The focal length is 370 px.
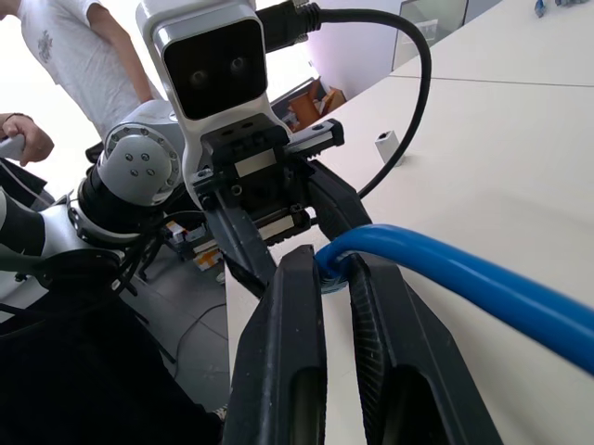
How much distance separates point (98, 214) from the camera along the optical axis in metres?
0.279

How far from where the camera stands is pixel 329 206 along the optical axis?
0.147 meters

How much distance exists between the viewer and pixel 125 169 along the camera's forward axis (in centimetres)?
24.9

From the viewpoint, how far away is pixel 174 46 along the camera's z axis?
0.434ft

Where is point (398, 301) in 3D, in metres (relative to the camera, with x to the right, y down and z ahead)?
(0.020, 0.015, 0.069)

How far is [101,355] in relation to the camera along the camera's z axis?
33.09 inches

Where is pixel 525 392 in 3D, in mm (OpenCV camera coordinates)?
(104, 76, 161)

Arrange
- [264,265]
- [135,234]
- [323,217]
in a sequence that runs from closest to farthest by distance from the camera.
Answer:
[264,265], [323,217], [135,234]

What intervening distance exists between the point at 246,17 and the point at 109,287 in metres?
0.267

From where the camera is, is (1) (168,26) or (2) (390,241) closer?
(2) (390,241)

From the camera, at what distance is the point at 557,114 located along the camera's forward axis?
318 millimetres

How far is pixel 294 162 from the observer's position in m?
0.175

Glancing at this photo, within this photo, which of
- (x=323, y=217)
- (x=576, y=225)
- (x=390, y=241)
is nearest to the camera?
(x=390, y=241)

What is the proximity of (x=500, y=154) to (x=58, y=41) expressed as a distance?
44.39 inches

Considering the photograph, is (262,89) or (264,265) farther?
(262,89)

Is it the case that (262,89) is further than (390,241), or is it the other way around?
(262,89)

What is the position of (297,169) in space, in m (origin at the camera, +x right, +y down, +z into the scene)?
(0.003, -0.025, 0.176)

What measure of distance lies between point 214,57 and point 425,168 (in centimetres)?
27.0

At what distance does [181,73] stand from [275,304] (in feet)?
0.364

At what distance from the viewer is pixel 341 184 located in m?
0.156

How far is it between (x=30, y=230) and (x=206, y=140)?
0.189 m

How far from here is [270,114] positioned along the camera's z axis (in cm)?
17.8

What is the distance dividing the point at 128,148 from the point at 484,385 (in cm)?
24.4
